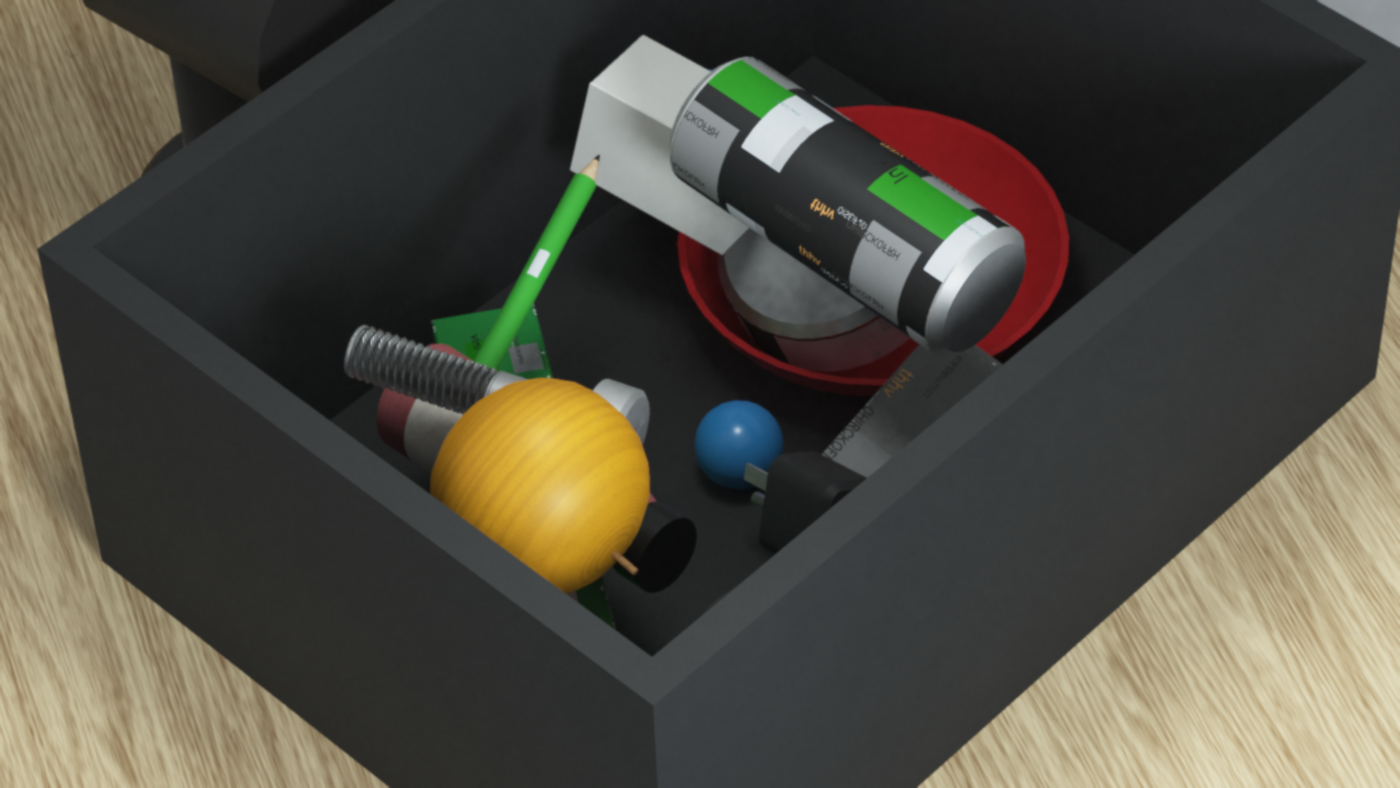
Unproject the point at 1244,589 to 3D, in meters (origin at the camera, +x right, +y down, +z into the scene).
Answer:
(0.204, 0.073, 1.537)

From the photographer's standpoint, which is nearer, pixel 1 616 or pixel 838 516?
pixel 838 516

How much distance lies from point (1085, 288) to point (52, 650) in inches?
17.06

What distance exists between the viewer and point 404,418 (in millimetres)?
1497

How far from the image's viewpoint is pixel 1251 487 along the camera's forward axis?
5.151ft

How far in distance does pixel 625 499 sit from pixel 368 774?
18.3cm

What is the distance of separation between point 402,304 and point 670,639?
7.11 inches

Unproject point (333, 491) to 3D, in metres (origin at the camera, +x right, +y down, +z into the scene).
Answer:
(-0.123, 0.033, 1.373)

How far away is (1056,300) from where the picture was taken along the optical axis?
1.636 metres

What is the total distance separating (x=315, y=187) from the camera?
4.975ft

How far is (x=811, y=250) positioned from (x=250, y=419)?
21.9 cm

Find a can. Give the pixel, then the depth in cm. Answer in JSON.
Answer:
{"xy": [847, 206], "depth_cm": 146.1}

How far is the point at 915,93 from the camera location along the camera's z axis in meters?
1.698

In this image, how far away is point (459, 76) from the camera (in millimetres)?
1549

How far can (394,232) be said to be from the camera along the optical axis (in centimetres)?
157.0

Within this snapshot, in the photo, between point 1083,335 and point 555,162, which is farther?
point 555,162

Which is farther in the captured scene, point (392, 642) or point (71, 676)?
point (71, 676)

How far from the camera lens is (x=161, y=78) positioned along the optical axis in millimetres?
1741
